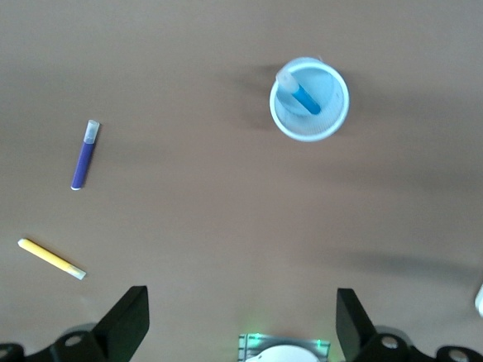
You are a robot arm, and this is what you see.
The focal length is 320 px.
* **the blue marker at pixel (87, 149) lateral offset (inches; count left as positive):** 10.6
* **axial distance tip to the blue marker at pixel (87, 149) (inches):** 13.9
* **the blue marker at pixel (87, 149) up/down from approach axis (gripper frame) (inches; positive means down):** -2.7
